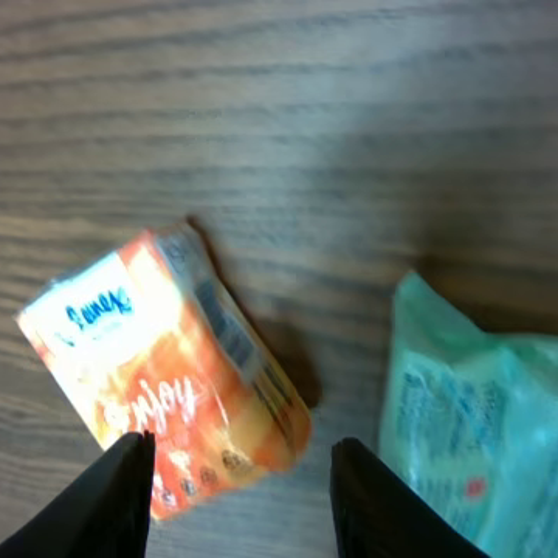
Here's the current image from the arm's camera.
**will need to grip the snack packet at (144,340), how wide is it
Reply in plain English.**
Close to 5.1 cm.

